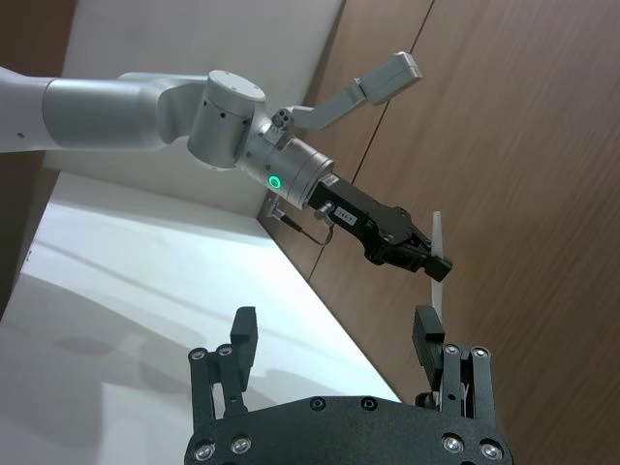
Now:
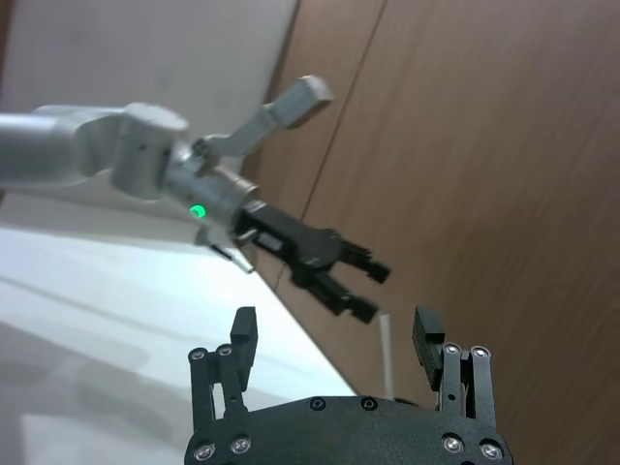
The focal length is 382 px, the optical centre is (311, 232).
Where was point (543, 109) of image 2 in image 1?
[601, 103]
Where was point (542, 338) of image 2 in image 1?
[589, 333]
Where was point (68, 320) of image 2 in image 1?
[119, 291]
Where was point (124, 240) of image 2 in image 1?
[167, 223]
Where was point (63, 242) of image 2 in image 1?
[112, 221]
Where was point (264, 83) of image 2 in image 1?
[307, 78]
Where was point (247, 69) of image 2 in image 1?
[291, 63]
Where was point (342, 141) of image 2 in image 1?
[384, 135]
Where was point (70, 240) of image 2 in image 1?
[118, 220]
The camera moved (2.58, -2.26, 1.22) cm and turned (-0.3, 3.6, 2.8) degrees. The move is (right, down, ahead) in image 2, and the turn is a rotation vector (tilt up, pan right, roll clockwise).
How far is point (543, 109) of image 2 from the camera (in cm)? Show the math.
Same point in image 1: (601, 103)
Lens distortion: small
With the camera's turn undone = (601, 103) rotated by (0.3, -3.6, -2.8) degrees = (559, 94)
Parallax in x = 559 - 543 = 16 px
Pixels from centre = 559 - 311 = 248 px
Depth = (focal length * move right - pixels from centre * move ahead) / parallax = (382 * 2.58 - 248 * 1.22) / 16 = (985.56 - 302.56) / 16 = 683 / 16 = 42.7 cm
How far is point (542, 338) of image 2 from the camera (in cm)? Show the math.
Same point in image 1: (589, 333)
Lens distortion: small
With the camera's turn undone = (589, 333) rotated by (0.3, -3.6, -2.8) degrees = (558, 314)
Parallax in y = 314 - 338 = -24 px
Pixels from centre = 314 - 232 = 82 px
Depth = (focal length * move down - pixels from centre * move ahead) / parallax = (382 * (-2.26) - 82 * 1.22) / (-24) = (-863.32 - 100.04) / (-24) = -963.36 / (-24) = 40.1 cm
